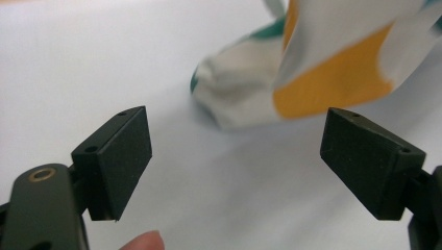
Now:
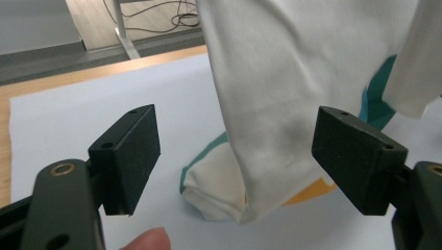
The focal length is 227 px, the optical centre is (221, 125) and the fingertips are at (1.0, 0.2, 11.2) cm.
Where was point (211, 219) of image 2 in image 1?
[226, 126]
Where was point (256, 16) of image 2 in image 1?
out of view
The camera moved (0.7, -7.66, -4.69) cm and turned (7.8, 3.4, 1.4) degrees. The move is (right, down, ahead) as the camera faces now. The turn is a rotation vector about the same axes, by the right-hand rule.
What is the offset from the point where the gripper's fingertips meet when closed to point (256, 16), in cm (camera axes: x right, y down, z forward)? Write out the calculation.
In image 1: out of view, so can't triangulate
Estimated depth: about 13.4 cm
Right of the camera = (x - centre x) * depth / focal length = (256 - 221) * 13.4 / 227 = 2.1 cm
Down from the camera = (y - centre y) * depth / focal length = (16 - 125) * 13.4 / 227 = -6.4 cm
Offset = (right, down, depth) - fingertips = (2.1, -6.4, 13.4) - (1.0, 0.2, 11.2) = (1.1, -6.6, 2.2) cm
Between the fingers? no
